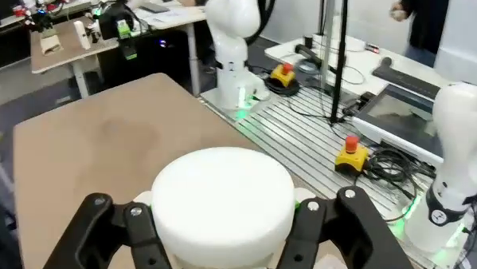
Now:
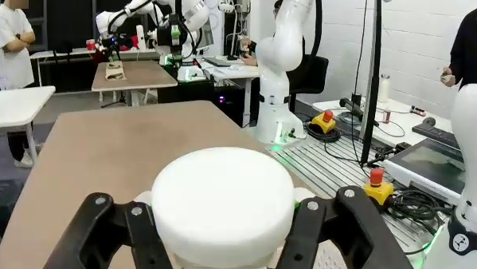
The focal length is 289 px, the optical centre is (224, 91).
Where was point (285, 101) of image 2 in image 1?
[245, 65]
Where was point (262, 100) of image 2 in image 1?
[220, 66]
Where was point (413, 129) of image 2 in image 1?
[373, 74]
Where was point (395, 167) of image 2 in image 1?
[365, 125]
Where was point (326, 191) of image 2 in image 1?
[303, 160]
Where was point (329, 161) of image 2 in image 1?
[297, 121]
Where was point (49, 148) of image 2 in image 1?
[22, 187]
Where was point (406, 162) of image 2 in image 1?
[374, 118]
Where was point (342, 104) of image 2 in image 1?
[296, 51]
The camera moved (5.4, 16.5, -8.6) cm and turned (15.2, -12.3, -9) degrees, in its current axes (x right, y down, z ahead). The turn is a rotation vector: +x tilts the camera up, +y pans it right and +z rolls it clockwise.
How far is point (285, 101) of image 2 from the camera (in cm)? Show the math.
Same point in image 1: (245, 65)
Lens distortion: small
With the camera's turn undone = (245, 65) rotated by (-15.2, 12.3, 9) degrees = (308, 152)
Parallax in y = 152 − 101 = 51 px
Pixels from centre = 152 − 91 = 61 px
Depth = (focal length × move down − pixels from centre × move ahead) / parallax = (289 × 16.5 − 61 × (-8.6)) / 51 = (4768.5 − (-524.6)) / 51 = 5293.1 / 51 = 103.8 cm
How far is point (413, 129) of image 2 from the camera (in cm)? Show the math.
Same point in image 1: (373, 74)
Lens distortion: too large to triangulate
Depth by eye ≈ 105.6 cm
